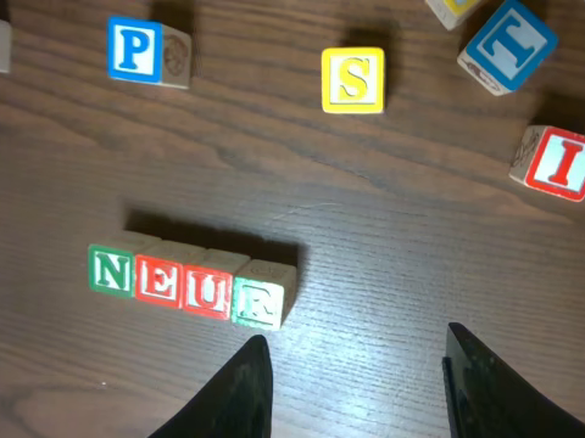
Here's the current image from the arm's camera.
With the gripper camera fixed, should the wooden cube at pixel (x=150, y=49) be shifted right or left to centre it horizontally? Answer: right
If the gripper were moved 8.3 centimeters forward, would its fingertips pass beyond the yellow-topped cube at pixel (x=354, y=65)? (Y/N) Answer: N
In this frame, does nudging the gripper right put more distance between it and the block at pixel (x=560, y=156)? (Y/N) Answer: N
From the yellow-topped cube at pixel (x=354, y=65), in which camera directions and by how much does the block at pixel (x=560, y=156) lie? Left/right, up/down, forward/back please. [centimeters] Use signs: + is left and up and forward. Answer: -9.7, -4.4, -0.3
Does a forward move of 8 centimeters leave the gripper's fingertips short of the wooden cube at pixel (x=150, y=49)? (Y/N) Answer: Y
